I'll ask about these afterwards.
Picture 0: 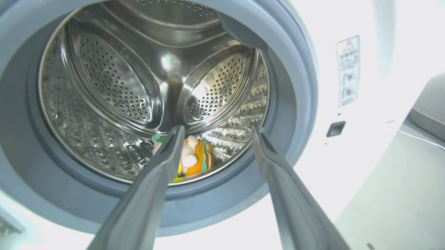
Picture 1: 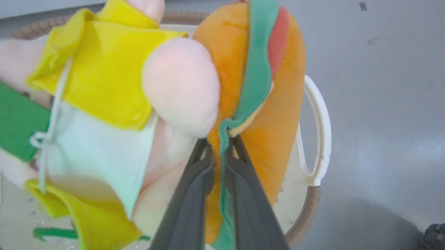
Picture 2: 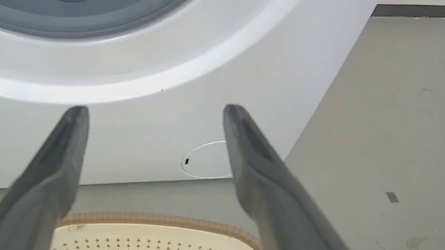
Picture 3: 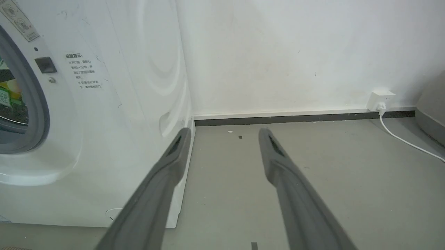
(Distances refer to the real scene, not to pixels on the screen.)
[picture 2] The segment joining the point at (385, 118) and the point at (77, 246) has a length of 676 mm.
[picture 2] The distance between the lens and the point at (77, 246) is 409 mm.
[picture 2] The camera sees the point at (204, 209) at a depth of 580 mm.
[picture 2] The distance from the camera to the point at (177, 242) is 421 mm.
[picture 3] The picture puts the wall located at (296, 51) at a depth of 694 mm.
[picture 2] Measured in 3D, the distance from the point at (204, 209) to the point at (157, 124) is 207 mm.
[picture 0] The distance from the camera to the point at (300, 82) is 170 mm.
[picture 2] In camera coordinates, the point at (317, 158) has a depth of 696 mm.
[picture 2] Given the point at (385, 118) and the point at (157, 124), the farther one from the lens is the point at (385, 118).
